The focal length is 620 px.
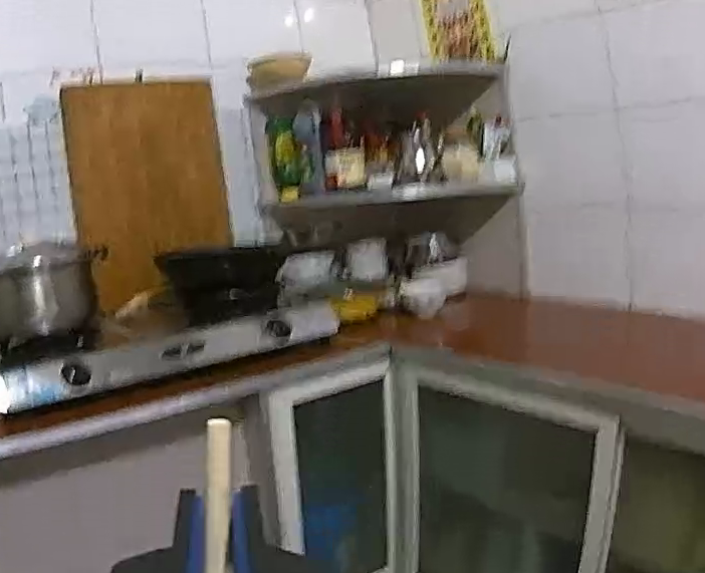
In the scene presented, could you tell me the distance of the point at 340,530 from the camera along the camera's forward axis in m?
1.311

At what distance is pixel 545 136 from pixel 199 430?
1161 mm

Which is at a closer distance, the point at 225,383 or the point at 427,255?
the point at 225,383

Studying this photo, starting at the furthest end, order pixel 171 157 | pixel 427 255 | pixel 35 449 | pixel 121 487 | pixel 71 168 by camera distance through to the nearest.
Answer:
pixel 427 255 > pixel 171 157 > pixel 71 168 > pixel 121 487 > pixel 35 449

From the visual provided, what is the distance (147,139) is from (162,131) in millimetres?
49

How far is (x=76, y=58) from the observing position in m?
1.420

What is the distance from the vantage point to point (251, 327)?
120.4 centimetres

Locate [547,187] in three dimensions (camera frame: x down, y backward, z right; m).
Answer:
(-0.272, -1.617, 0.539)

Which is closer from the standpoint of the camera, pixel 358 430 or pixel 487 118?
pixel 358 430

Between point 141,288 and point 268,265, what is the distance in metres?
0.412

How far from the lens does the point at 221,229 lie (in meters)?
1.677

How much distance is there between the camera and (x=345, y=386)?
1.273m

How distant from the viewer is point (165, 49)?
157.7 centimetres

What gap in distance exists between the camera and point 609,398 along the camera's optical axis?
36.07 inches

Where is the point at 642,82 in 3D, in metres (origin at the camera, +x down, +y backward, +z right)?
(-0.494, -1.332, 0.723)

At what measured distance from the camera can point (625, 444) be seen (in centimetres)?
91.4

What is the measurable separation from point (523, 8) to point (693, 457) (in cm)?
122.6

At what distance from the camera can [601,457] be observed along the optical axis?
36.90 inches

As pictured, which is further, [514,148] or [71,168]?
[514,148]

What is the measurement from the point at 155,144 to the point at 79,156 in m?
0.209

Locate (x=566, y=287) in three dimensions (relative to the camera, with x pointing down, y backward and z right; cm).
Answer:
(-0.7, -161.9, 58.8)

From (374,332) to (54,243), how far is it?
0.724 meters

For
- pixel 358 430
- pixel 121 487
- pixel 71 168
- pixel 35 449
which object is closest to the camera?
pixel 35 449
